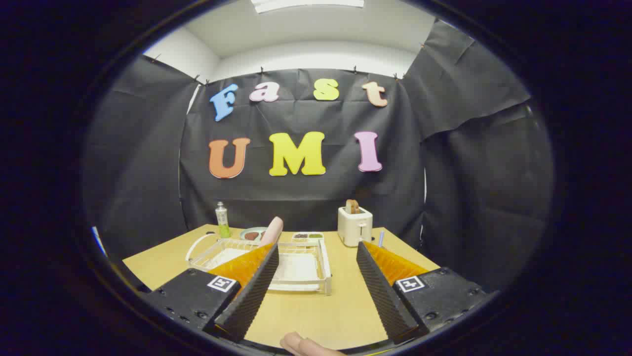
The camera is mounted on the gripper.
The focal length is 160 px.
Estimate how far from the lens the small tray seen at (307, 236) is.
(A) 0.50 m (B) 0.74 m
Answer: (B)
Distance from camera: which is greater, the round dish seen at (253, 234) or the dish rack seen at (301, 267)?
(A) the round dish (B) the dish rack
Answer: (A)
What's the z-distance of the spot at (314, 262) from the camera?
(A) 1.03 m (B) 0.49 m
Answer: (B)
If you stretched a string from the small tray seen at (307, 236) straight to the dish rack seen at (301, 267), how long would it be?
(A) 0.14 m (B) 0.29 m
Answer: (B)
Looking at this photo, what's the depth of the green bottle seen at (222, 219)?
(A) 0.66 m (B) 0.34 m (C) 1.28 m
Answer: (A)
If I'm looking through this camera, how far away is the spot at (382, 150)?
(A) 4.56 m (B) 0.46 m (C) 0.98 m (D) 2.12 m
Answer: (C)
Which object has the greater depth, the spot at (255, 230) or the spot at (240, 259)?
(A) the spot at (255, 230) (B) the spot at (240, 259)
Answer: (A)
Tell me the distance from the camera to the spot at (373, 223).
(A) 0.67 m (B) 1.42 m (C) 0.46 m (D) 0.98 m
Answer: (D)
